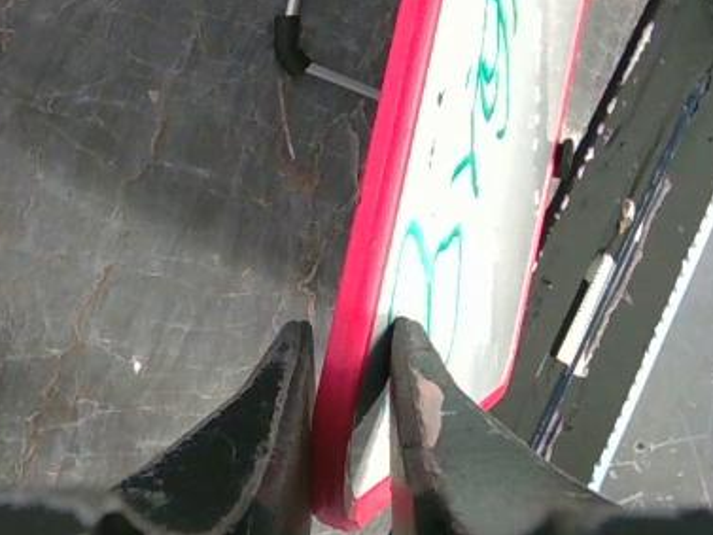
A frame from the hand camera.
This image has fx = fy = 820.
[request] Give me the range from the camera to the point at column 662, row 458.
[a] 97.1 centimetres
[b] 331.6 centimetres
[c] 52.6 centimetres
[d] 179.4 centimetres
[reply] c
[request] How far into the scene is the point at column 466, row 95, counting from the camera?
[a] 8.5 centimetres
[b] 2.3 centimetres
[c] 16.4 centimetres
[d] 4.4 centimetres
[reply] c
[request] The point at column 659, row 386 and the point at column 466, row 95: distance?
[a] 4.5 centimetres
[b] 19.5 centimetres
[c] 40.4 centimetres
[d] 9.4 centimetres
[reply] c
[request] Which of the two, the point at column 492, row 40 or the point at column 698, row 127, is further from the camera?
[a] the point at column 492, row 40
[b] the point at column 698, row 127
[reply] b
